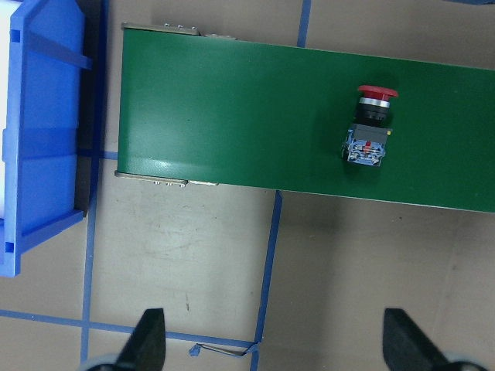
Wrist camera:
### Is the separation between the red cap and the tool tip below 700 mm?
Yes.

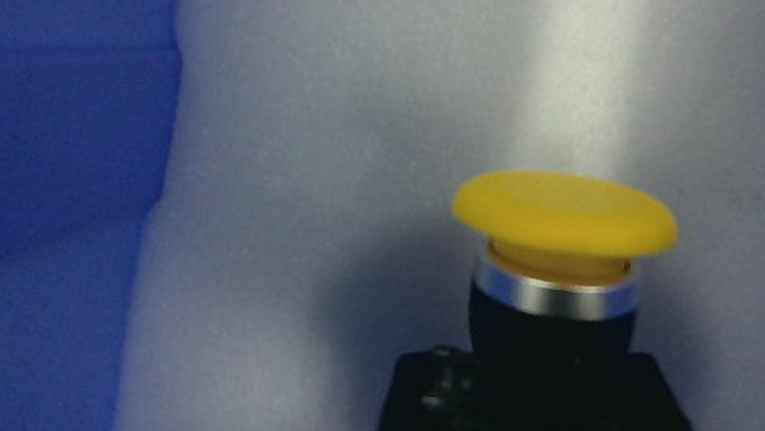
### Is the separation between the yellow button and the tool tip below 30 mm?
No.

